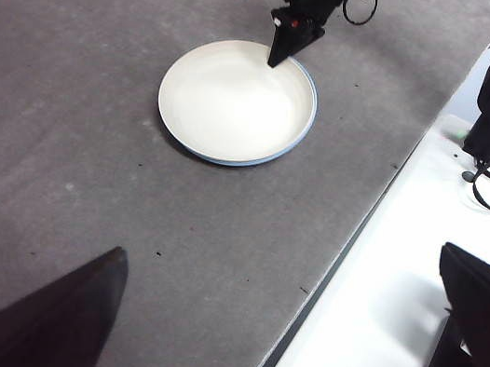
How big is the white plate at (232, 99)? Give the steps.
Physical size ≈ 21.4 cm
Edges: (157, 103), (317, 103)
Size in the image = 317 − 157 = 160 px
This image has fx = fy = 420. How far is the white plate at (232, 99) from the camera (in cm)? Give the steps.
Depth = focal length × physical size / size in the image = 420 × 21.4 / 160 = 56.2 cm
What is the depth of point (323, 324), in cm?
43.1
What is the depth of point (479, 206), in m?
0.55
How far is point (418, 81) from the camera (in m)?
0.69
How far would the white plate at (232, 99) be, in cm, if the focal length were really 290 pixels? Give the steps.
Depth = focal length × physical size / size in the image = 290 × 21.4 / 160 = 38.8 cm
